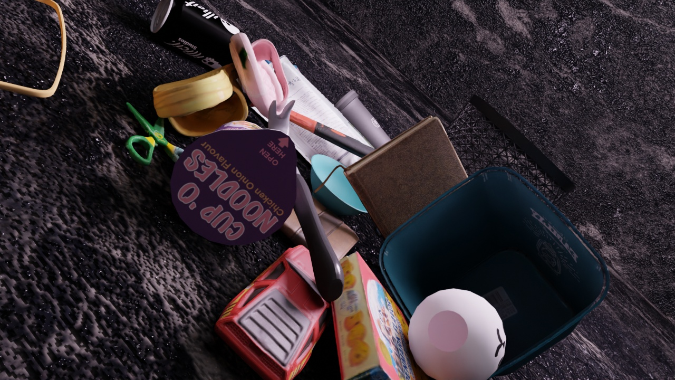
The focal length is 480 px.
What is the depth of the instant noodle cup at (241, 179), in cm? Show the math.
Edge pixels: (170, 186), (296, 186)
Real span parallel to the image plane ≈ 13.7 cm
Span in pixels = 296 - 170 = 126 px
Depth = focal length × real span / span in pixels = 480 × 13.7 / 126 = 52.2 cm
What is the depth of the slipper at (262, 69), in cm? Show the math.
Edge pixels: (239, 32), (267, 117)
Real span parallel to the image plane ≈ 12.0 cm
Span in pixels = √((267 - 239)² + (117 - 32)²) = 89 px
Depth = focal length × real span / span in pixels = 480 × 12.0 / 89 = 64.7 cm
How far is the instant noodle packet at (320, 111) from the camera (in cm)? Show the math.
Edge pixels: (284, 55), (370, 146)
Real span parallel to the image plane ≈ 22.1 cm
Span in pixels = √((370 - 284)² + (146 - 55)²) = 125 px
Depth = focal length × real span / span in pixels = 480 × 22.1 / 125 = 84.9 cm
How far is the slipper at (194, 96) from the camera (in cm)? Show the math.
Edge pixels: (158, 116), (242, 92)
Real span parallel to the image plane ≈ 10.8 cm
Span in pixels = √((242 - 158)² + (116 - 92)²) = 87 px
Depth = focal length × real span / span in pixels = 480 × 10.8 / 87 = 59.6 cm
